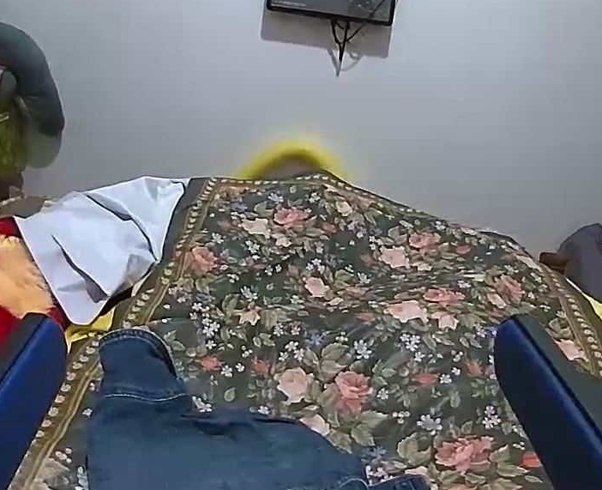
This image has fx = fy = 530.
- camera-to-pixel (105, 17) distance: 1.59 meters
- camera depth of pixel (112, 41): 1.63 meters
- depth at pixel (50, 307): 0.67 meters
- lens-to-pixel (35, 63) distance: 1.52 meters
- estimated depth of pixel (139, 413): 0.44 meters
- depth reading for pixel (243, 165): 1.80 meters
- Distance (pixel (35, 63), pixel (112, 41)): 0.28 meters
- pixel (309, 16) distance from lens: 1.54 meters
